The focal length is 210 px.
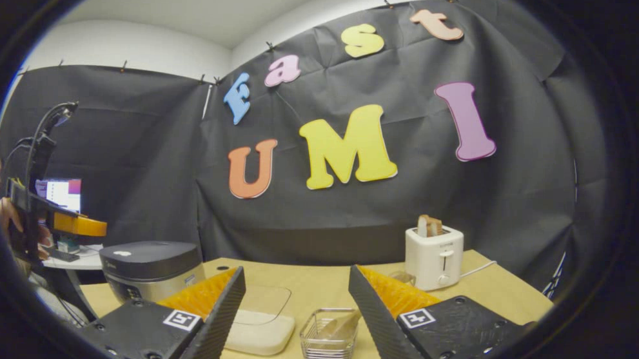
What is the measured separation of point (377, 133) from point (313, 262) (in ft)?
2.011

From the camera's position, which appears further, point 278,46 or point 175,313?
point 278,46

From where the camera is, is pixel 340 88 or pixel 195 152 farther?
pixel 195 152

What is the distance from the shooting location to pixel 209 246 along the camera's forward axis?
3.566ft

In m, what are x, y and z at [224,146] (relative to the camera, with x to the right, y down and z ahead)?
(-0.559, -0.232, 1.164)

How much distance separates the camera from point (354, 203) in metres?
0.736

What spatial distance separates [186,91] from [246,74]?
0.514 m

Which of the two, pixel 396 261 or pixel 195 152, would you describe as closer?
pixel 396 261

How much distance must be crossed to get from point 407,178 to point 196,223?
1185 millimetres

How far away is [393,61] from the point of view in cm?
70.4

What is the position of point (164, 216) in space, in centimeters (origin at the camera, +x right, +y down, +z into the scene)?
(-90.1, 23.7, 98.1)

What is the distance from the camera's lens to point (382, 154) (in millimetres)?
702

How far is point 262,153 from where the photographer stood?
998 millimetres

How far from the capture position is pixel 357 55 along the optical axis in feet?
2.589

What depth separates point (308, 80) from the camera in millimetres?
926

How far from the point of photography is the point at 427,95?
0.631m

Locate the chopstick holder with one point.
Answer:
(327, 336)

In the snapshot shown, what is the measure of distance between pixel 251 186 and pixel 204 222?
453 millimetres
